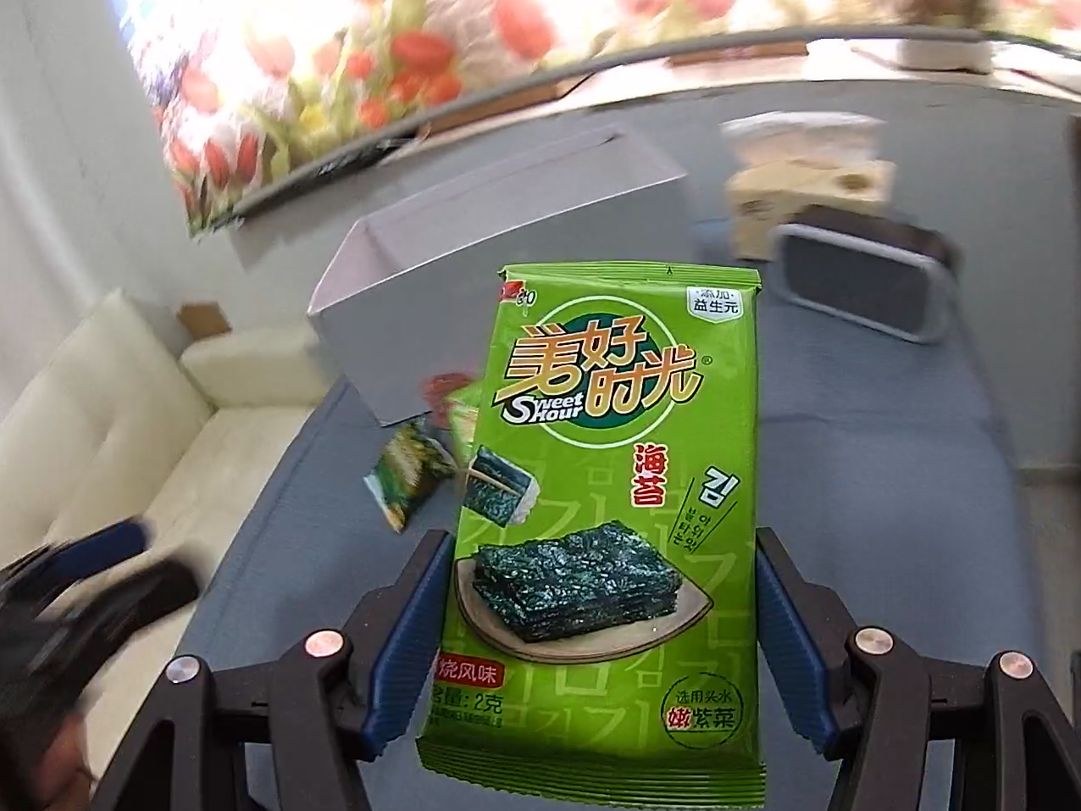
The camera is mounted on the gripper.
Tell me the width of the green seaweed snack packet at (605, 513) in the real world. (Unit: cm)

Approx. 6.6 centimetres

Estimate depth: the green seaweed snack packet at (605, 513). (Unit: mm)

Approx. 113 millimetres

